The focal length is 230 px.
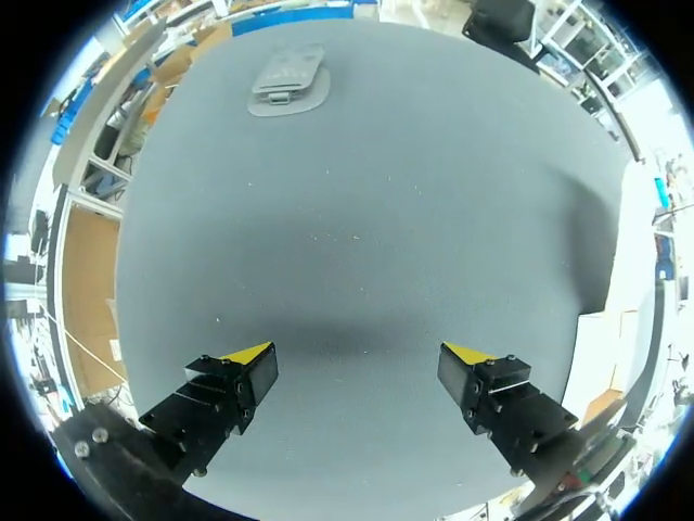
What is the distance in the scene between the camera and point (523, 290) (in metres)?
0.166

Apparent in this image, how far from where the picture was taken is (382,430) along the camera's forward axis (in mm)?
149

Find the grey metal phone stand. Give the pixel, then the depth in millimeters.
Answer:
[287, 81], 150 millimeters

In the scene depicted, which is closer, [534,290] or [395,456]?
[395,456]

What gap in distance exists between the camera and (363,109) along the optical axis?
17.4 centimetres

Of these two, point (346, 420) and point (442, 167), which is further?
point (442, 167)

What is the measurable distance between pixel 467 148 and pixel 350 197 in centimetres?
12.5

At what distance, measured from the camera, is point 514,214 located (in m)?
0.172

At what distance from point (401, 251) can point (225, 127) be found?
8.13 inches

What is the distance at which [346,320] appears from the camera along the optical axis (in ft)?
0.513

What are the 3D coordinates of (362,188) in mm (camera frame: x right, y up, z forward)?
(4, 61, 166)

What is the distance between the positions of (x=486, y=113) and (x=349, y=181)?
0.188 meters

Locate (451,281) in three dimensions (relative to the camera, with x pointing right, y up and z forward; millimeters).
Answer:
(71, -10, 163)

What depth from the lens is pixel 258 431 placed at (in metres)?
0.143

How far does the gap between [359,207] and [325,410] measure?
15.6 centimetres

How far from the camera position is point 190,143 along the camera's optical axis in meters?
0.162

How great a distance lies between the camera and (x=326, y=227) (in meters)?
0.162
